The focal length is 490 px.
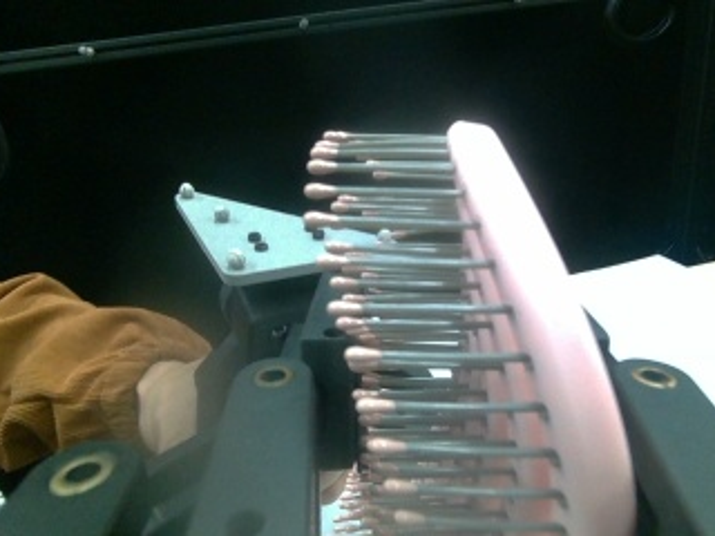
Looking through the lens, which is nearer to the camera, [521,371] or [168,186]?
[521,371]

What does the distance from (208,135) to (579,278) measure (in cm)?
91.3

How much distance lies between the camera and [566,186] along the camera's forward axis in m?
1.401

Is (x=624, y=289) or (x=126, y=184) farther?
(x=126, y=184)

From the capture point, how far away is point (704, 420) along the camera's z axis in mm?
59

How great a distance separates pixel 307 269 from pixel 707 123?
144.4cm

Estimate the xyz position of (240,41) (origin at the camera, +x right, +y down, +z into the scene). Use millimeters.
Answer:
(-259, -506, 1096)

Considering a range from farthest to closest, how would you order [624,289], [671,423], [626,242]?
[626,242] > [624,289] > [671,423]

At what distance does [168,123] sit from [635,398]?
1207 mm

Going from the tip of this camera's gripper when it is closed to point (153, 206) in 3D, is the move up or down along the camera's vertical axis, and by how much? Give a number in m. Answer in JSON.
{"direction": "up", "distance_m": 0.151}

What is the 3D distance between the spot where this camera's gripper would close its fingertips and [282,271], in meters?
0.073

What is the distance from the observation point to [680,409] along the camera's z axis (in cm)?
6.2

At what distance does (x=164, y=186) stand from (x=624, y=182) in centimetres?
129.0

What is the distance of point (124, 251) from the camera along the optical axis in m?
1.186

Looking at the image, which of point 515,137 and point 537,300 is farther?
point 515,137

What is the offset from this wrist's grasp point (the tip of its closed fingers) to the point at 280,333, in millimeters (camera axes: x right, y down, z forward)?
(-44, 18, 69)

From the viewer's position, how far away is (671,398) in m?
0.064

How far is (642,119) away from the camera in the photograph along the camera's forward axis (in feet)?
4.446

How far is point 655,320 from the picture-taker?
429mm

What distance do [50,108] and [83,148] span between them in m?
0.099

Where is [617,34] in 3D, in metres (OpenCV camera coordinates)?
(0.715, -0.642, 1.277)

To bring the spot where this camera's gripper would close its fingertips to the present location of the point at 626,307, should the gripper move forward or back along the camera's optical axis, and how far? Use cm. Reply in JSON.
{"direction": "forward", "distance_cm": 34.8}

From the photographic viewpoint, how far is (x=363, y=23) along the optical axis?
112.7 centimetres

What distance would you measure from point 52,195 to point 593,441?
1290mm

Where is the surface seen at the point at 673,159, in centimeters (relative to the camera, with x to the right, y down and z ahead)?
(89.8, -30.8, 131.1)

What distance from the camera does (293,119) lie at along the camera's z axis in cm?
117.7

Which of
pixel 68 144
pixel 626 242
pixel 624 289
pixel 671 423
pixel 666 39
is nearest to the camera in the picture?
pixel 671 423
